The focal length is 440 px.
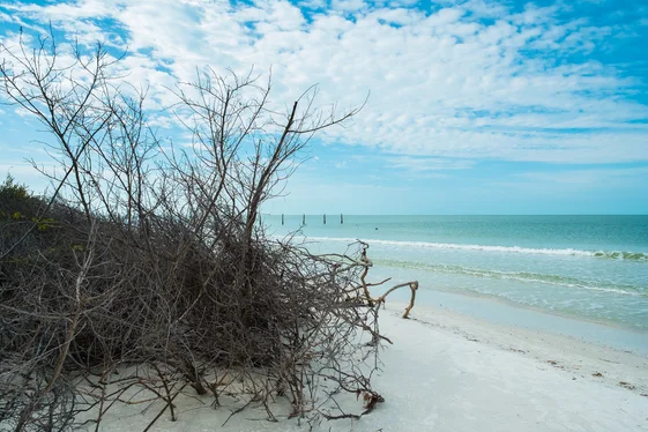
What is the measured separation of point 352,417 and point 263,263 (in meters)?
1.44

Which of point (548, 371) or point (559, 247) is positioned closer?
point (548, 371)

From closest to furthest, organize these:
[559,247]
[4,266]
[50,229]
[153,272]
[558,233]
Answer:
[153,272] → [4,266] → [50,229] → [559,247] → [558,233]

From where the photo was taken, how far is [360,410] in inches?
143

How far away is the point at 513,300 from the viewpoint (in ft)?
40.1

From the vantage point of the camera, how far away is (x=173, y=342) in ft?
10.1

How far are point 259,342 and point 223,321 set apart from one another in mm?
340

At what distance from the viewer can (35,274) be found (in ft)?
14.9

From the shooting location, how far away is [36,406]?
2.38 m

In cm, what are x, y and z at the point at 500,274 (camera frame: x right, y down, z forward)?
(697, 230, 1711)

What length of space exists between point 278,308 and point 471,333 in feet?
18.7

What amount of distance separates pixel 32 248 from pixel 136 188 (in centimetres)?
173

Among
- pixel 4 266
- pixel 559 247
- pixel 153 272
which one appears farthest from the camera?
pixel 559 247

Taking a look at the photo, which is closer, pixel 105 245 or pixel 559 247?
pixel 105 245

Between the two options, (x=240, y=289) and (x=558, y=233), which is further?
(x=558, y=233)

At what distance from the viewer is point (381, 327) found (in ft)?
22.0

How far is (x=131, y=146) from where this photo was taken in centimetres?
443

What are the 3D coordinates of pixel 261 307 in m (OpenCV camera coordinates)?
(-0.53, 0.78, 3.71)

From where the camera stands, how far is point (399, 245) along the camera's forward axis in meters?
32.0

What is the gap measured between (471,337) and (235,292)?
5.43m

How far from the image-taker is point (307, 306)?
363cm

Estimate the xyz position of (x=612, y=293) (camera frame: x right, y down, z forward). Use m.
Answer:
(8.83, 2.38, 13.21)

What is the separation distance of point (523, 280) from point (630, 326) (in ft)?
20.8
